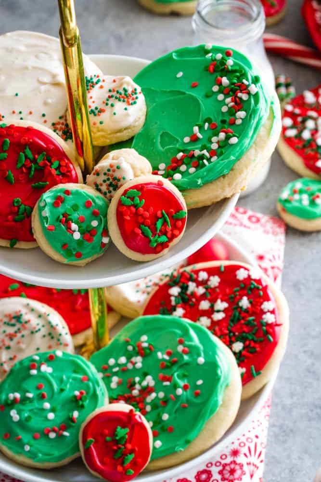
**Question:** Looking at the picture, what's the actual width of the white frosted cookie located at <114, 108>? Reply in plain English.
**Answer:** The estimated width of the white frosted cookie located at <114, 108> is 4cm.

**Question:** how wide is the cookie located at <206, 122>, more than 6cm?
**Answer:** Yes

**Question:** How far is it from the cookie located at <206, 122> over to the white frosted cookie located at <114, 108>? Reply in plain English.
**Answer:** The straight-line distance between the cookie located at <206, 122> and the white frosted cookie located at <114, 108> is 4cm.

**Question:** How far from the camera would you say the white frosted cookie located at <114, 108> is? Reply in plain English.
**Answer:** The image puts the white frosted cookie located at <114, 108> at a depth of 47cm.

